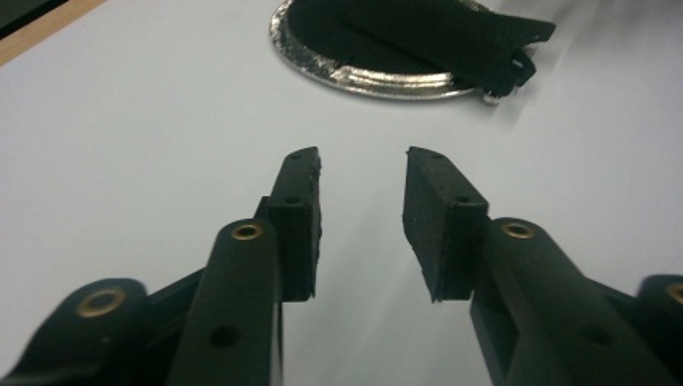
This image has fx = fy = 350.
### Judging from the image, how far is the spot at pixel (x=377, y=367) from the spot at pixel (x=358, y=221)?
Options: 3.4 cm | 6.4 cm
6.4 cm

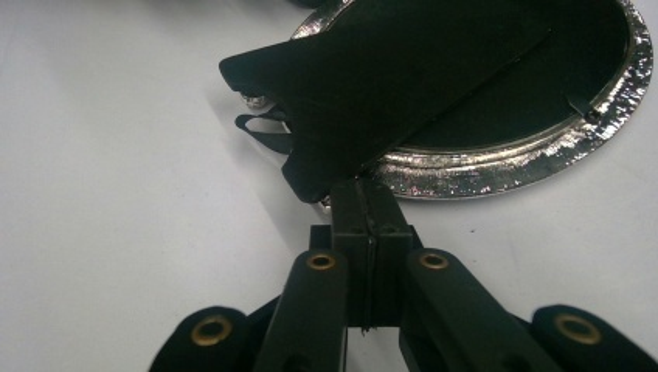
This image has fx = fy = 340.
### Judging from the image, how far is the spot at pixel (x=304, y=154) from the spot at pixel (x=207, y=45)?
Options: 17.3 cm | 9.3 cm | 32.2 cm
9.3 cm

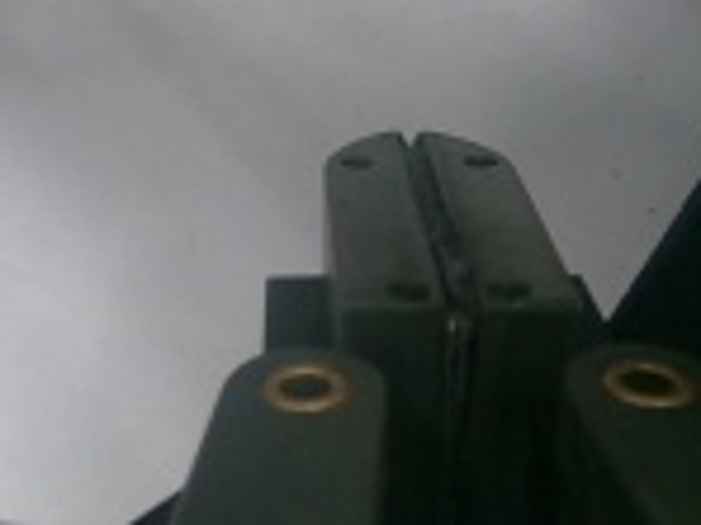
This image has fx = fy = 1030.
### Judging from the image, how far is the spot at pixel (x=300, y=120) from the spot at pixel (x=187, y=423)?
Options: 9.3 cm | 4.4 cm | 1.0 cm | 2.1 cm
4.4 cm

